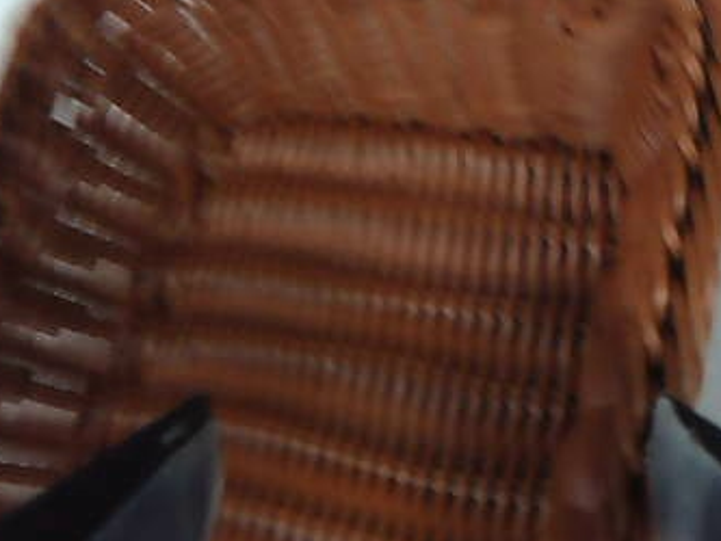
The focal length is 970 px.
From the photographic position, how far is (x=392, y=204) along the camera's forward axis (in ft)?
0.897

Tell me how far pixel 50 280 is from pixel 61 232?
1.3 centimetres

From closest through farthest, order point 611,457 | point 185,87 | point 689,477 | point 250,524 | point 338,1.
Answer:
point 689,477, point 611,457, point 338,1, point 250,524, point 185,87

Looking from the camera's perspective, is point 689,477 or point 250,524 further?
point 250,524

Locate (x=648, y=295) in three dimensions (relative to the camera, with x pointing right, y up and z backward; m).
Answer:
(0.052, -0.005, -0.175)

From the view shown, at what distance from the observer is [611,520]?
0.529 feet

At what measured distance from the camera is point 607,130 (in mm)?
244

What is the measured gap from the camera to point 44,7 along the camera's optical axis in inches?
10.31

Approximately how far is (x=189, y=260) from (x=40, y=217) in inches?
1.85

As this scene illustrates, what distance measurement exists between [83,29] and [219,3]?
3.9 centimetres

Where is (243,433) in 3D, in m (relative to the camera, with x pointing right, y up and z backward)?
(-0.032, -0.045, -0.273)

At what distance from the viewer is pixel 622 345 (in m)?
0.174

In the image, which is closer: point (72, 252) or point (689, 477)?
point (689, 477)

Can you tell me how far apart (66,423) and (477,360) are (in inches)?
4.59

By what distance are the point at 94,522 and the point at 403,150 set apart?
193mm

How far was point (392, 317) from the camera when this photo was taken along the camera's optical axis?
263mm

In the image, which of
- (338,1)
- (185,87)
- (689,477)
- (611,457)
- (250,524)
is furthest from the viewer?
(185,87)

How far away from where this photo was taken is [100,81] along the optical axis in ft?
0.910

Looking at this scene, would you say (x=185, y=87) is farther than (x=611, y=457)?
Yes

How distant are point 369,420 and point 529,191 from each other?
0.074 m

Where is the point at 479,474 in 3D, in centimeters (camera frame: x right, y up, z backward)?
(2.9, -5.0, -24.0)

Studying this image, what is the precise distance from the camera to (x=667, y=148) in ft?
0.615

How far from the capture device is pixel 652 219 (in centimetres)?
18.3
